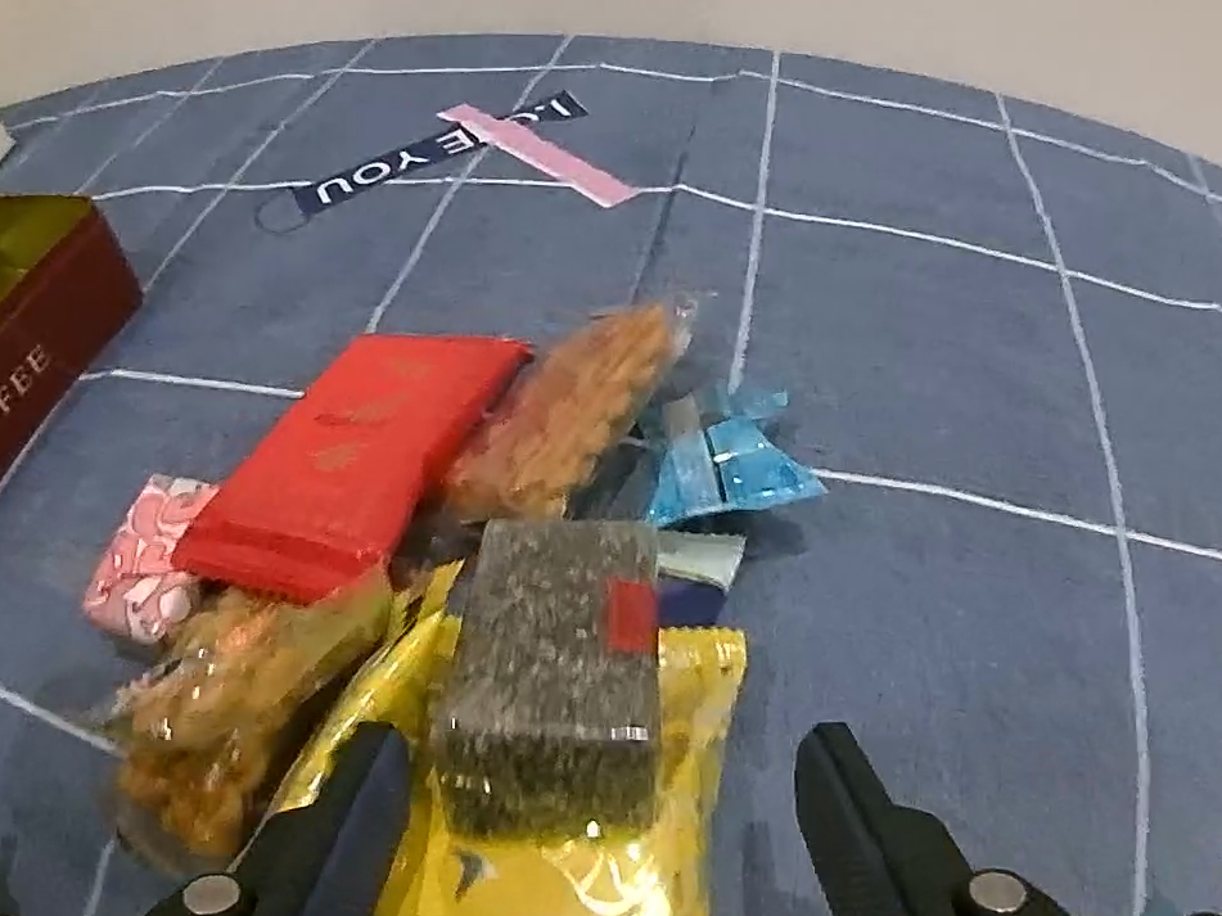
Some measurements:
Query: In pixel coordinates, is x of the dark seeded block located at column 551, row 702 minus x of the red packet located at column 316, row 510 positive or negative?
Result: Positive
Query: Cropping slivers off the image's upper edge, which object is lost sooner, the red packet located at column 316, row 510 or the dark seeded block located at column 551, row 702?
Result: The red packet
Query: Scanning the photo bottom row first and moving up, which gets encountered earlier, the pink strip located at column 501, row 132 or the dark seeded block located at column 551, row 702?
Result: The dark seeded block
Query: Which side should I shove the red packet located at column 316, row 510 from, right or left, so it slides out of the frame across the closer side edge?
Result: Right
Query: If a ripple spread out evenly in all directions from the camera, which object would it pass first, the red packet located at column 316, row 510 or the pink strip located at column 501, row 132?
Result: The red packet
